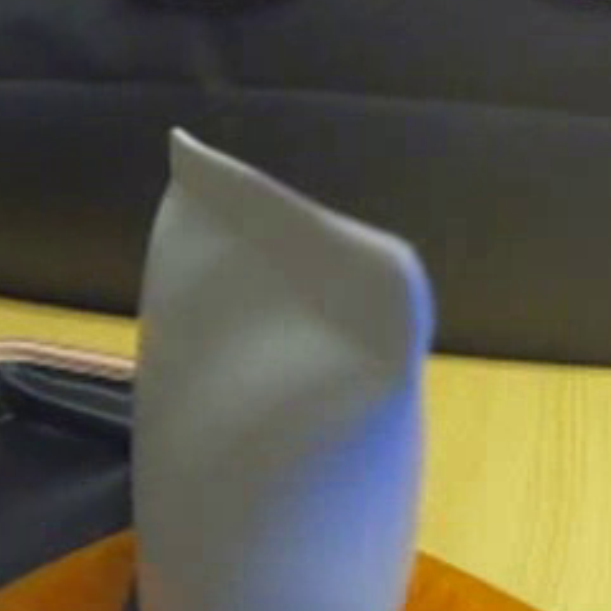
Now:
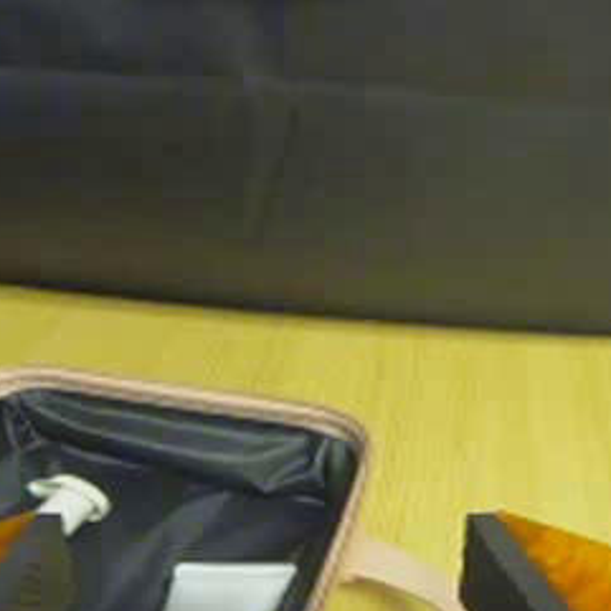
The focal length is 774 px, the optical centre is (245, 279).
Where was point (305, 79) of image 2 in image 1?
[257, 87]
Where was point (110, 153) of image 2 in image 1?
[101, 158]
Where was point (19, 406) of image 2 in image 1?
out of view
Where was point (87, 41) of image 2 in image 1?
[81, 57]
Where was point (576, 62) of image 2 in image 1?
[496, 58]
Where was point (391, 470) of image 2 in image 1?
hidden
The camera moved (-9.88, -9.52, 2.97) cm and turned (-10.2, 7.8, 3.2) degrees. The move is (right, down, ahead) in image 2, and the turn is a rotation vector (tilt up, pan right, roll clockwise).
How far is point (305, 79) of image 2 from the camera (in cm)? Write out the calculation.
Same point in image 1: (257, 87)
Lens distortion: too large to triangulate
Depth by eye ~ 41.3 cm
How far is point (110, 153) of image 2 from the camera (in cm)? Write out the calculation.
Same point in image 1: (101, 158)
Lens distortion: too large to triangulate
Depth by eye ~ 46.9 cm
